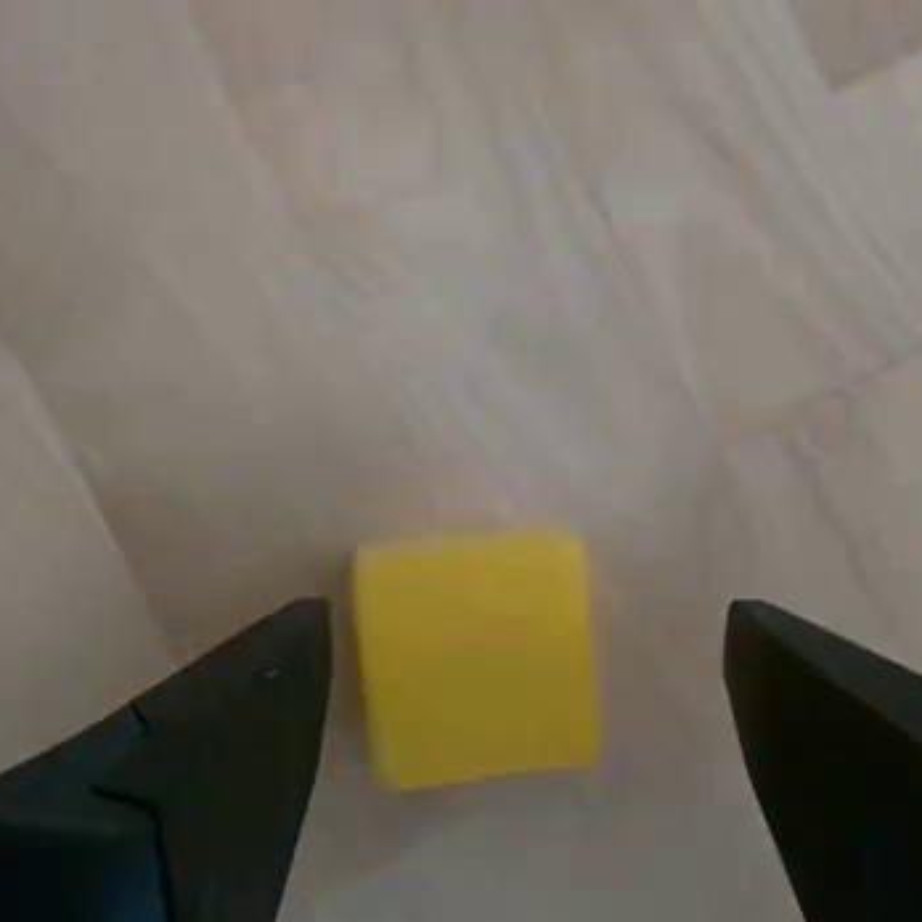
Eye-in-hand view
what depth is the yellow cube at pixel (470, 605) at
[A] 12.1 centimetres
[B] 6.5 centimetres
A
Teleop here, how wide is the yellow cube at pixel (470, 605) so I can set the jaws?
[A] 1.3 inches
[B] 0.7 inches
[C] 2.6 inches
A
